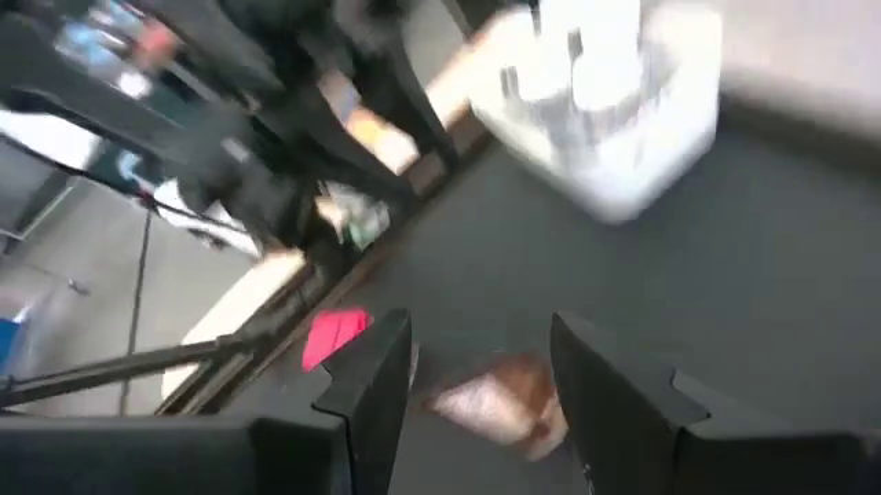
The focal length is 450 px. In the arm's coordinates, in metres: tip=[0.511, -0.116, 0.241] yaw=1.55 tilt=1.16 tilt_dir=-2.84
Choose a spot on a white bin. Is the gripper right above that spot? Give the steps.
White bin: at (604, 102)
Going straight down, the gripper lands at: (701, 494)
Offset right in the picture ≈ 0.037 m, after correcting for the viewing angle (in raw pixels, the point is left of the landing spot)
Offset up in the picture ≈ 0.232 m
Picture right, in the arm's axes = (cos(yaw), sin(yaw)) = (cos(1.55), sin(1.55)) = (0.021, 1.000)
Picture up, in the arm's axes = (-sin(yaw), cos(yaw)) = (-1.000, 0.021)
Move = offset right × picture right + offset up × picture up = 0.037 × (0.021, 1.000) + 0.232 × (-1.000, 0.021) = (-0.231, 0.042) m
Goal = tip + move = (0.511, -0.116) + (-0.231, 0.042) = (0.280, -0.074) m
Distance to move = √((-0.231)² + 0.042²) = 0.235 m
Lined up (within 0.02 m)? 0.235 ≥ 0.02, so no
